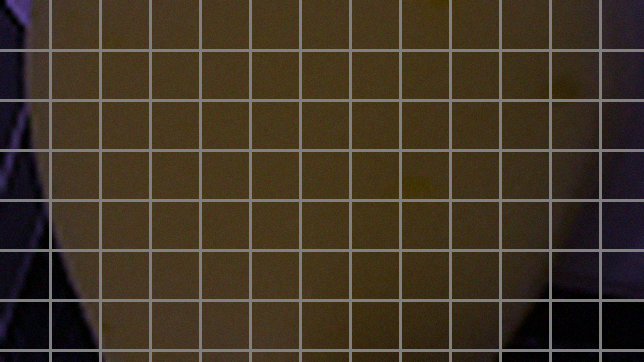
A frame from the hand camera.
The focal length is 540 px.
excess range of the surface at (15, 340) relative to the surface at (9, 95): 11.2 inches.
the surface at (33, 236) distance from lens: 37.1 inches.
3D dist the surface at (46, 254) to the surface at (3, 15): 18.4 inches.
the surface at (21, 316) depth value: 39.2 inches.
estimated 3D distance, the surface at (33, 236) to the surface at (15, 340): 9.6 inches.
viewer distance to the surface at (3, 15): 25.9 inches.
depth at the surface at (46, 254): 37.0 inches.
